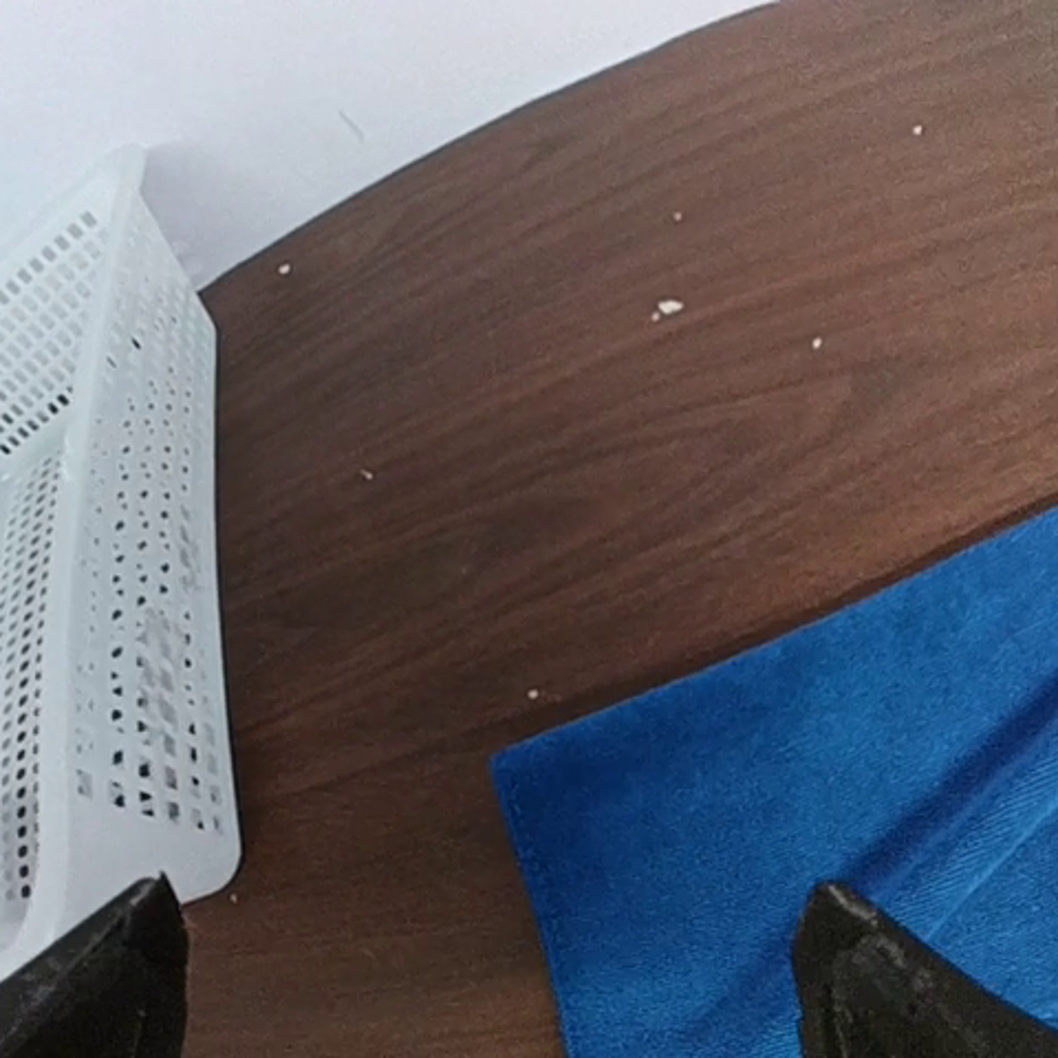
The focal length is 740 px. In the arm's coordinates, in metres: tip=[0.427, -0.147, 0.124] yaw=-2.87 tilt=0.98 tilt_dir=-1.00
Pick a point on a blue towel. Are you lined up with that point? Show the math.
Blue towel: at (944, 748)
Where the gripper would land if lowered straight down: (645, 922)
Gap right in the image ≈ 0.082 m
Gap up in the image ≈ 0.034 m
Image right, in the arm's axes = (cos(yaw), sin(yaw)) = (cos(-2.87), sin(-2.87)) = (-0.963, -0.268)
Image up, in the arm's axes = (-sin(yaw), cos(yaw)) = (0.268, -0.963)
Move = gap right × image right + gap up × image up = 0.082 × (-0.963, -0.268) + 0.034 × (0.268, -0.963) = (-0.070, -0.055) m
New position = tip + move = (0.427, -0.147) + (-0.070, -0.055) = (0.357, -0.202) m
Length of the move = √((-0.070)² + (-0.055)²) = 0.089 m
Lined up (within 0.02 m)? 0.089 ≥ 0.02, so no
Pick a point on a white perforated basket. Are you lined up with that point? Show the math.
White perforated basket: at (9, 728)
Where the gripper would land if lowered straight down: (645, 922)
Gap right in the image ≈ -0.305 m
Gap up in the image ≈ 0.072 m
Image right, in the arm's axes = (cos(yaw), sin(yaw)) = (cos(-2.87), sin(-2.87)) = (-0.963, -0.268)
Image up, in the arm's axes = (-sin(yaw), cos(yaw)) = (0.268, -0.963)
Move = gap right × image right + gap up × image up = -0.305 × (-0.963, -0.268) + 0.072 × (0.268, -0.963) = (0.313, 0.012) m
New position = tip + move = (0.427, -0.147) + (0.313, 0.012) = (0.740, -0.135) m
Length of the move = √(0.313² + 0.012²) = 0.313 m
Lined up (within 0.02 m)? 0.313 ≥ 0.02, so no
